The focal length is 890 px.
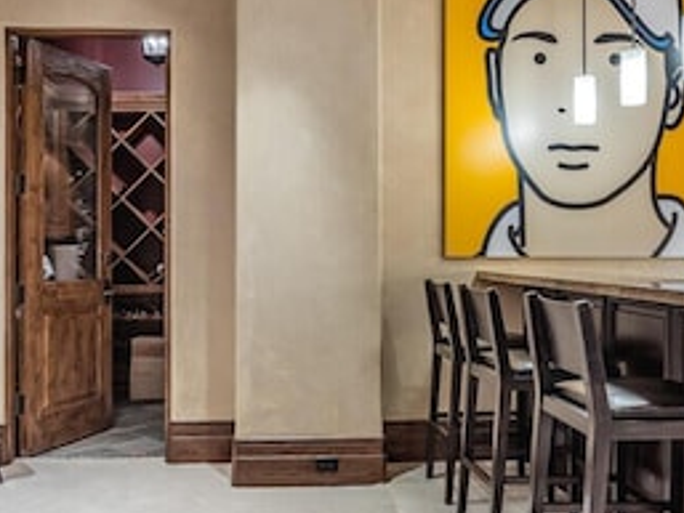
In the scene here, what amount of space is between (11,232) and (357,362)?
2047 mm

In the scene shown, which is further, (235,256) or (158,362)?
(158,362)

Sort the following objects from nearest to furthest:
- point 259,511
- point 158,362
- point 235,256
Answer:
point 259,511 < point 235,256 < point 158,362

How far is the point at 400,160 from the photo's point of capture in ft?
16.3

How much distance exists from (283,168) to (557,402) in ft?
7.11

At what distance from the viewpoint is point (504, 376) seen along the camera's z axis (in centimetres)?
335

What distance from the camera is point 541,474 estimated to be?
2817 mm

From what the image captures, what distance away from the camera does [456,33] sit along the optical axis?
4951 millimetres

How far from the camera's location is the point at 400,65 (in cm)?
494

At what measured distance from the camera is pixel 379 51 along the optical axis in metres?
4.60

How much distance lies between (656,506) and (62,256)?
388 cm

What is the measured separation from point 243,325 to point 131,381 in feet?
8.76

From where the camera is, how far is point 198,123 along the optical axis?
496 centimetres

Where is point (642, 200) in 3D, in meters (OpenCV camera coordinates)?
(1.71, -0.32, 5.07)

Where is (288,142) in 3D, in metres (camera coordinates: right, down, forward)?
(-0.27, -0.57, 4.45)

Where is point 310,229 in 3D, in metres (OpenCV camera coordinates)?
(-0.16, -0.13, 4.47)

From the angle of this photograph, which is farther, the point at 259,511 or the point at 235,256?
the point at 235,256

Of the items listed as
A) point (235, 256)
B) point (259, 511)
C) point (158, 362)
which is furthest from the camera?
point (158, 362)

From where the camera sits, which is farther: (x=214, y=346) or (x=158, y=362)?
(x=158, y=362)

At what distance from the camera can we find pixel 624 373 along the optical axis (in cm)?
345

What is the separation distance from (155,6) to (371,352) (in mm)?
2252

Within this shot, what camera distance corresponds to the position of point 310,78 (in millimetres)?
4455

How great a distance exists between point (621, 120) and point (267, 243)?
217cm
